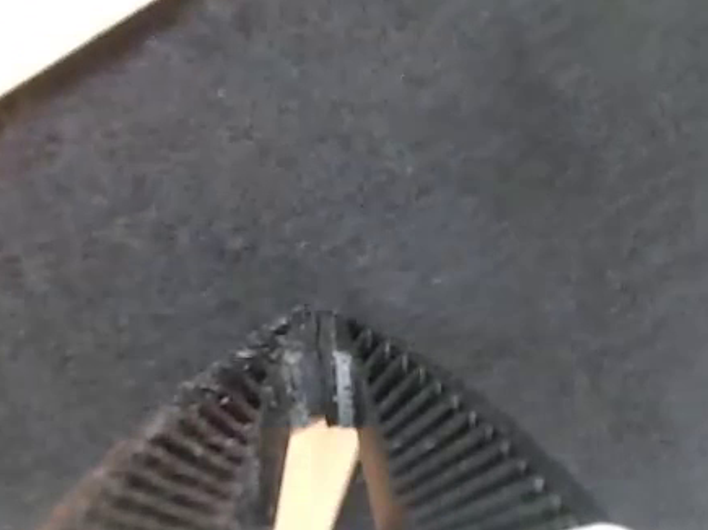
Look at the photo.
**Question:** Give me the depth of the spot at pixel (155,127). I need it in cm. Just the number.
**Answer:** 10.4

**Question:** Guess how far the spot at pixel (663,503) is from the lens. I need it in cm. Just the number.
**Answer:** 16.9

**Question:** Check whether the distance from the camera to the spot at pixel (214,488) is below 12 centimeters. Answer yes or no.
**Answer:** Yes.

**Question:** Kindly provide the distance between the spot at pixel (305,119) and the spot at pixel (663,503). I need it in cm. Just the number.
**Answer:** 12.4

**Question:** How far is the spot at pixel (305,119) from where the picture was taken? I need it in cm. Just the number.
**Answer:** 10.9

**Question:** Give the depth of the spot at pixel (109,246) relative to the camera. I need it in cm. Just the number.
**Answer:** 10.9

